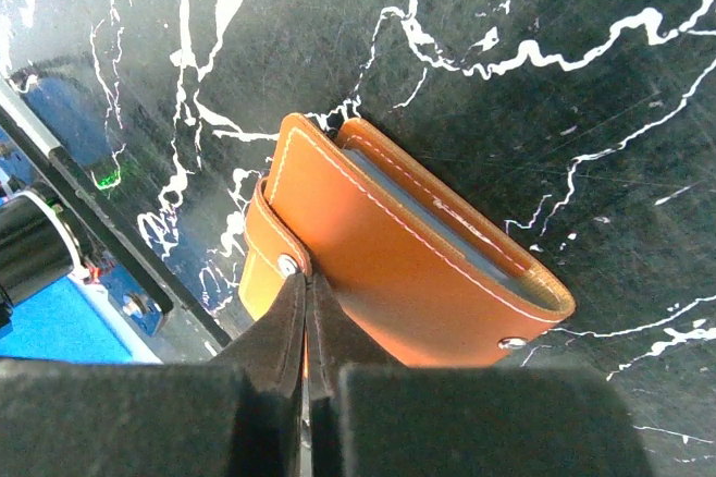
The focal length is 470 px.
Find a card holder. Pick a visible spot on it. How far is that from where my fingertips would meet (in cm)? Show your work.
Where the fingertips would meet: at (307, 281), depth ≈ 14.9 cm
Card holder: at (442, 286), depth ≈ 11.3 cm
Forward = object depth - fingertip depth = 11.3 - 14.9 = -3.6 cm
Right of the fingertips ≈ 3.3 cm
Down from the fingertips ≈ -0.3 cm
Distance = √(forward² + right² + down²) = √((-3.6)² + 3.3² + (-0.3)²) = 4.9 cm
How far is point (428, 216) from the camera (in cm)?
11.5
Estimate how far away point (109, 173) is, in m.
0.249
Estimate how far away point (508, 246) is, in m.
0.110
